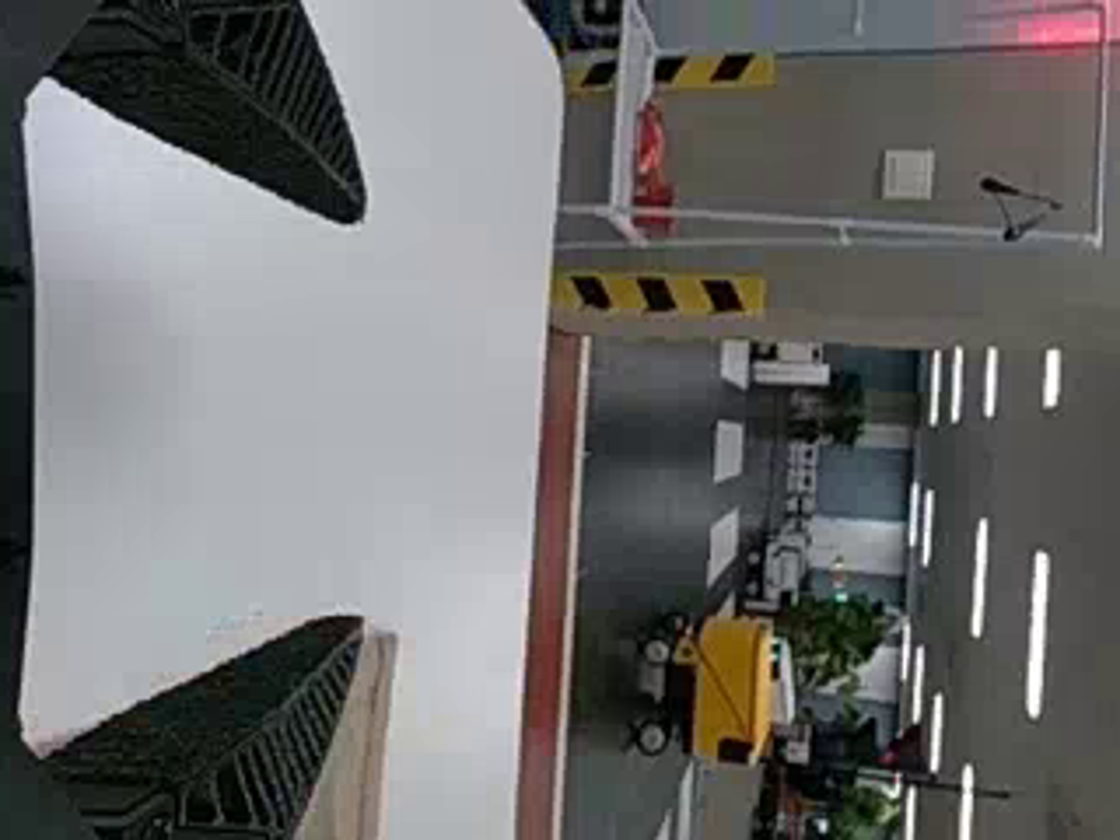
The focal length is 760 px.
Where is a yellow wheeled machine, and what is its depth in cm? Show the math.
Pixel: (712, 656)
Edges: (700, 757), (712, 621)
Apparent span = √((712 - 700)² + (757 - 621)²) = 137 px
True span ≈ 74.2 cm
Depth = focal length × true span / apparent span = 760 × 74.2 / 137 = 411.6 cm
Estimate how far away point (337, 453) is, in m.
0.326
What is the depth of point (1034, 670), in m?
5.965
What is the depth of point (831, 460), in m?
13.590
